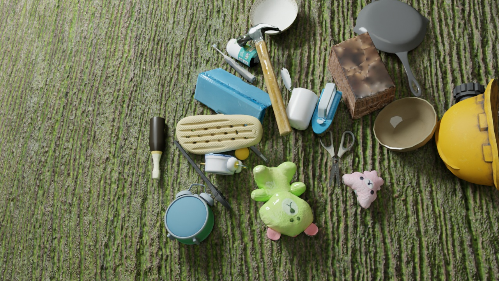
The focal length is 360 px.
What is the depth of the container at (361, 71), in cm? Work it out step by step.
Edge pixels: (344, 41), (377, 109)
Actual size across the line of sight ≈ 20.6 cm
Size in the image = √((377 − 344)² + (109 − 41)²) = 76 px
Distance from the camera = focal length × actual size ÷ size in the image = 360 × 20.6 ÷ 76 = 97.6 cm
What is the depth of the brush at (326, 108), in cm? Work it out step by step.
Edge pixels: (334, 83), (316, 133)
Actual size across the line of sight ≈ 14.3 cm
Size in the image = √((334 − 316)² + (133 − 83)²) = 53 px
Distance from the camera = focal length × actual size ÷ size in the image = 360 × 14.3 ÷ 53 = 97.1 cm
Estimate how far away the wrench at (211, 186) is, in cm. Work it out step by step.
Edge pixels: (173, 141), (230, 208)
Actual size across the line of sight ≈ 24.6 cm
Size in the image = √((230 − 173)² + (208 − 141)²) = 88 px
Distance from the camera = focal length × actual size ÷ size in the image = 360 × 24.6 ÷ 88 = 100.6 cm
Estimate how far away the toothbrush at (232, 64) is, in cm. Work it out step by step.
Edge pixels: (212, 46), (254, 80)
Actual size across the line of sight ≈ 16.7 cm
Size in the image = √((254 − 212)² + (80 − 46)²) = 54 px
Distance from the camera = focal length × actual size ÷ size in the image = 360 × 16.7 ÷ 54 = 111.3 cm
